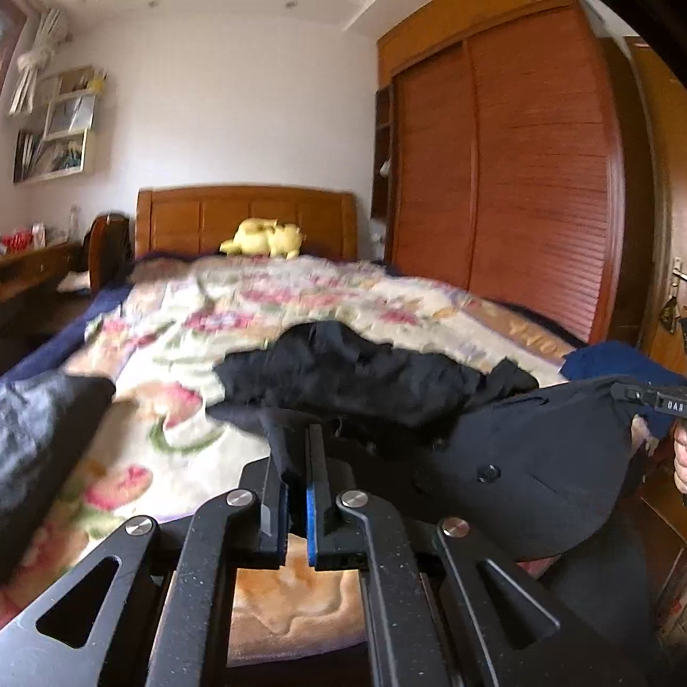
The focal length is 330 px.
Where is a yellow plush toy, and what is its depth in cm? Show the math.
Pixel: (258, 237)
Endpoints: (234, 236), (302, 239)
Size in the image = √((302 - 234)² + (239 - 236)²) = 68 px
Real size ≈ 37.1 cm
Depth = focal length × real size / size in the image = 330 × 37.1 / 68 = 180.0 cm
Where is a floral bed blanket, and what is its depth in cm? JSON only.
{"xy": [155, 458], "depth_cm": 34.4}
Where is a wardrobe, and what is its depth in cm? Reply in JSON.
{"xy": [507, 182], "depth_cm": 90.2}
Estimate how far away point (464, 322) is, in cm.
86.6
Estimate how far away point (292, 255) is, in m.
1.71
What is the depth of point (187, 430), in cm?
40.4
